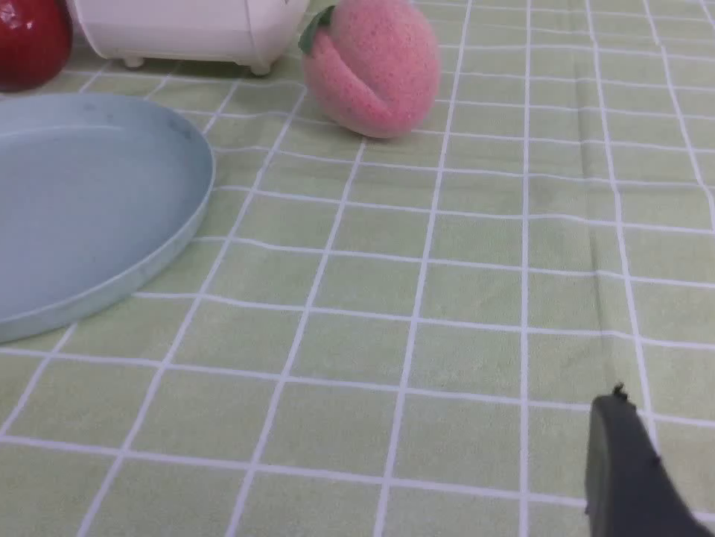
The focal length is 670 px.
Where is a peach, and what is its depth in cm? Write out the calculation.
Location: (369, 66)
Edges: (304, 69), (439, 69)
Size in pixels = 439 - 304 = 135 px
Real size ~ 7.4 cm
Distance from the camera = focal length * real size / size in pixels = 670 * 7.4 / 135 = 36.7 cm
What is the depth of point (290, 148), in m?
0.389
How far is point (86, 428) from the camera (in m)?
0.250
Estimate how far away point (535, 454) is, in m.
0.244
